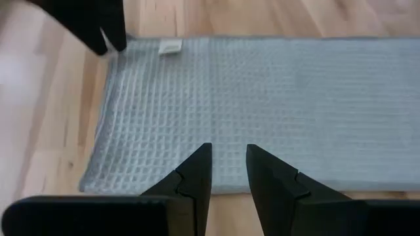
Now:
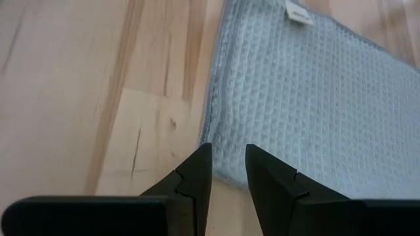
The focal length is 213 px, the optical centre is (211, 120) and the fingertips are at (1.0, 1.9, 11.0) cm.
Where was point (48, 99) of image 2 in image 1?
out of view
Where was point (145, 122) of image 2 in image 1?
[49, 170]
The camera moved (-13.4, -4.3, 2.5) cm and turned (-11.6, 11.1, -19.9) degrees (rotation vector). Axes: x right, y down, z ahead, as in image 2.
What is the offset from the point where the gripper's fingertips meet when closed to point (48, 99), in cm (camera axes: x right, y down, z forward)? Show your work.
Same point in image 1: out of view, so can't triangulate
Depth by eye ≈ 10.4 cm
Right of the camera = (x - centre x) * depth / focal length = (48 - 211) * 10.4 / 213 = -8.0 cm
Down from the camera = (y - centre y) * depth / focal length = (99 - 120) * 10.4 / 213 = -1.0 cm
From the fingertips = (right, down, depth) - fingertips = (-8.0, -1.0, 10.4) - (1.0, 1.9, 11.0) = (-9.0, -2.9, -0.6) cm
Would closing now pinch that exact spot? no
